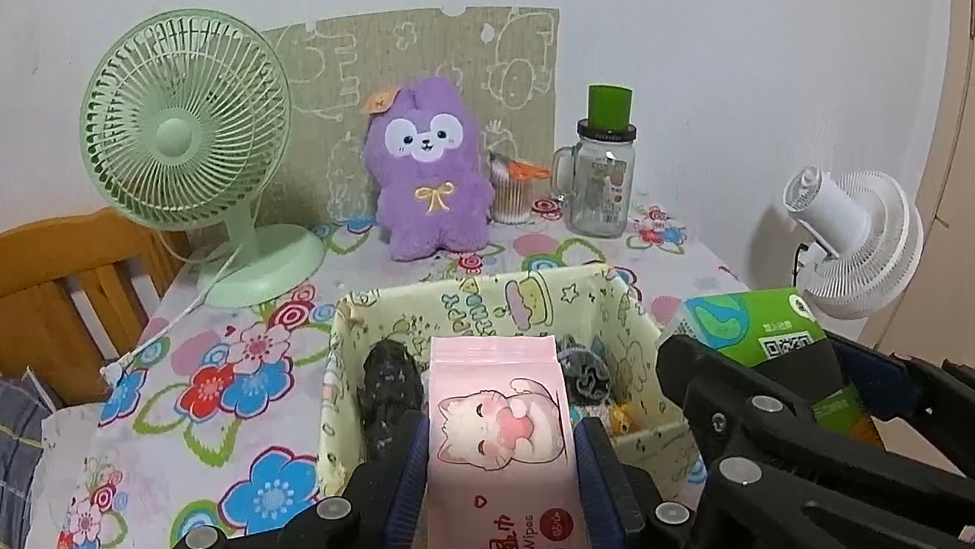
Counting sideways only, which of the purple plush toy or the green desk fan at pixel (190, 141) sits farther from the left side of the frame? Answer: The purple plush toy
Shove the green pack away from the purple plush toy: does it go left or right in this picture? Answer: Right
Between the green desk fan at pixel (190, 141) and the green pack, which would max() with key set to pixel x return, the green desk fan at pixel (190, 141) or the green pack? Answer: The green pack
If a cloth were dragged sideways across the view toward the right, which would be the final one it met, the white fan at pixel (853, 237) or the cotton-swab jar? Answer: The white fan
